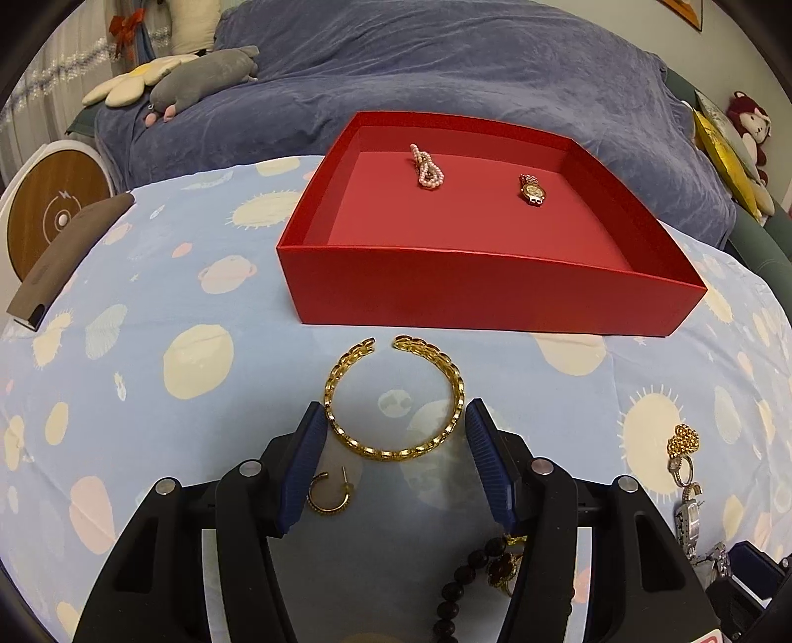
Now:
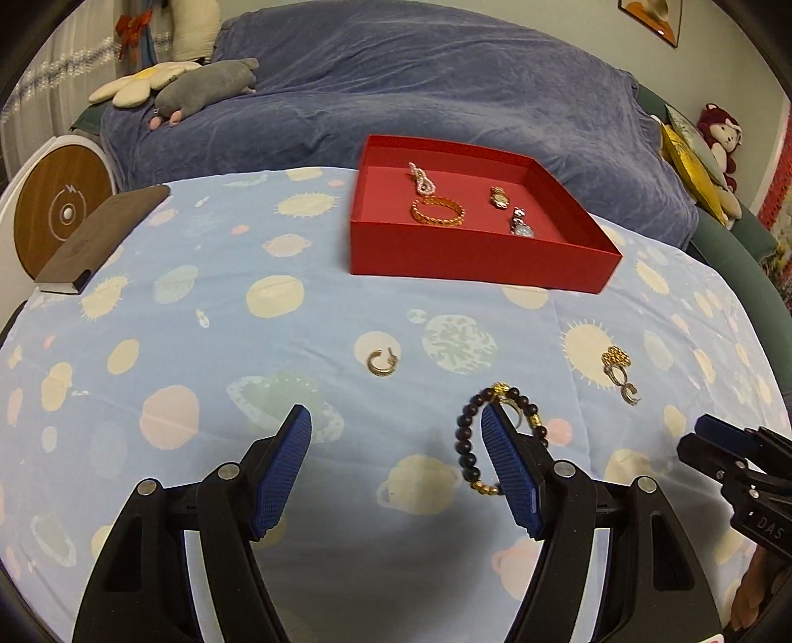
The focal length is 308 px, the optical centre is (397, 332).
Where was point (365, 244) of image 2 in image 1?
[305, 280]
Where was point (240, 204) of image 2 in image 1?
[193, 213]
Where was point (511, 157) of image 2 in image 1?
[544, 137]
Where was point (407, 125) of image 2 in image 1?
[418, 106]
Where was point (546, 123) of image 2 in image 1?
[575, 105]
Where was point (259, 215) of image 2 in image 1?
[207, 228]
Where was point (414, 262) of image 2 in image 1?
[396, 307]
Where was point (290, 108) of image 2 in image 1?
[288, 93]
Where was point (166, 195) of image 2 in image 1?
[129, 204]
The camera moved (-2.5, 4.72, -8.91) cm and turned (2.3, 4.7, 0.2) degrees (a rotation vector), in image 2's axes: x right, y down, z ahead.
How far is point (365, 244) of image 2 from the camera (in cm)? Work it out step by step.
Same point in image 1: (305, 280)
Lens distortion: small
Corrected for the turn = (305, 280) rotated by (-2.3, -4.7, -0.2) degrees = (277, 292)
Shift in x = 277 − 365 = -88 px
Pixels from centre = 277 − 397 = -120 px
Depth = (focal length × move right − pixels from centre × move ahead) / shift = (308 × (-2.5) − (-120) × (-8.91)) / (-88) = (-770 − 1069.2) / (-88) = -1839.2 / (-88) = 20.9 cm
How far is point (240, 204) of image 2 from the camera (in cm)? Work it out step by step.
Same point in image 1: (193, 213)
Lens distortion: too large to triangulate
Estimated depth ≈ 29.8 cm
